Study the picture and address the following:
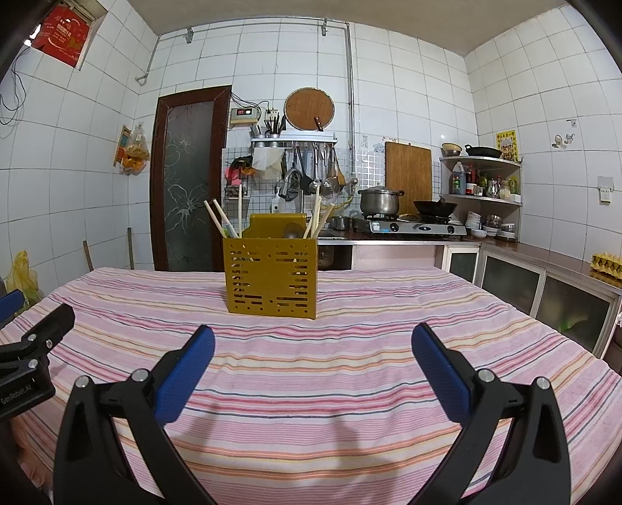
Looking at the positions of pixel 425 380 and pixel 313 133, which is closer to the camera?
pixel 425 380

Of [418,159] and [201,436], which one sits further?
[418,159]

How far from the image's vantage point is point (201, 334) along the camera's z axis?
0.09 metres

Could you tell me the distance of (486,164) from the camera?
4.830 ft

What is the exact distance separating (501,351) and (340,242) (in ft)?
3.21

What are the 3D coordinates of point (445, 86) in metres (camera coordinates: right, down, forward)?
(1.289, -1.619, 1.610)

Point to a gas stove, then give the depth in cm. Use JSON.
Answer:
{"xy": [412, 227], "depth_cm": 129.3}

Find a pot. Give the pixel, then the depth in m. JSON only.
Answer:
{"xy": [379, 200], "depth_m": 1.348}

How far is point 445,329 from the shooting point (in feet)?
1.02

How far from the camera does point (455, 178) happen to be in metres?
1.65

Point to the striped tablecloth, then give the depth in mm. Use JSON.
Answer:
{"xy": [311, 369], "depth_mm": 252}

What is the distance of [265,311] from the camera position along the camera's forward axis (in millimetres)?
387

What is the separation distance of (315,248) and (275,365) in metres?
0.18

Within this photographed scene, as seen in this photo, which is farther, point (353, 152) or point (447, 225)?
point (353, 152)

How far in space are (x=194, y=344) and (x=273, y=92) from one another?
6.289 ft

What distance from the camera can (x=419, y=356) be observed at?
0.09m

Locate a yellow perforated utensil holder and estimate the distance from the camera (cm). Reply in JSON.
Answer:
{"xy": [272, 276], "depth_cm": 37.5}

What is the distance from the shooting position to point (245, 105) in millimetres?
1498

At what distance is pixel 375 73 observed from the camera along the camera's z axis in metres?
1.54

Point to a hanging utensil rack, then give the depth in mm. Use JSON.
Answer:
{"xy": [296, 138], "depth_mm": 1530}

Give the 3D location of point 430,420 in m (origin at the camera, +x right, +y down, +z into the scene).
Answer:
(0.107, 0.151, 0.158)

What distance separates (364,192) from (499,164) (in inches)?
48.20

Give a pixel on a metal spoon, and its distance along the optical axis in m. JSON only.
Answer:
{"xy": [292, 231], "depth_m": 0.436}
